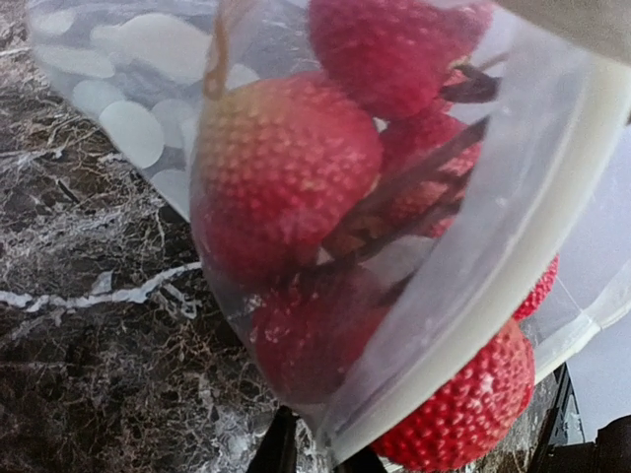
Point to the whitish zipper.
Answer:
(513, 266)

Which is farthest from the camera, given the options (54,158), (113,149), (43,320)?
(113,149)

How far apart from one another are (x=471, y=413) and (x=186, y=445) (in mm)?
123

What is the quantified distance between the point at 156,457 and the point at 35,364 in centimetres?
7.1

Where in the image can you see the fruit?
(286, 168)

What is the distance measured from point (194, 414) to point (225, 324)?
46mm

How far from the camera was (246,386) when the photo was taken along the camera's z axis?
0.494 ft

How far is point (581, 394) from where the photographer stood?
41.4cm

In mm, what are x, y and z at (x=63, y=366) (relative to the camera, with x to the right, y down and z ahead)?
(-100, 53, 107)

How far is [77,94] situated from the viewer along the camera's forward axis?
15.2 cm

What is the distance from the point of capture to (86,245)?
132 mm

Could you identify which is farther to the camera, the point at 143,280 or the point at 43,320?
the point at 143,280

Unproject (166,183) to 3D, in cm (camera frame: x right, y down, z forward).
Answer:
(-7.4, -2.8, 16.5)

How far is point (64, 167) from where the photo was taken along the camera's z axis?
0.14 meters

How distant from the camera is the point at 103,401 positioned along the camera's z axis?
0.11 m

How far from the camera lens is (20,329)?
10.1 cm

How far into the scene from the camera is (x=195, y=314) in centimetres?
15.1

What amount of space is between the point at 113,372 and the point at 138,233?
0.219 feet

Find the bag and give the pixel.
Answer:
(138,128)

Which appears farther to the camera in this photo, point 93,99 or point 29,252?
point 93,99
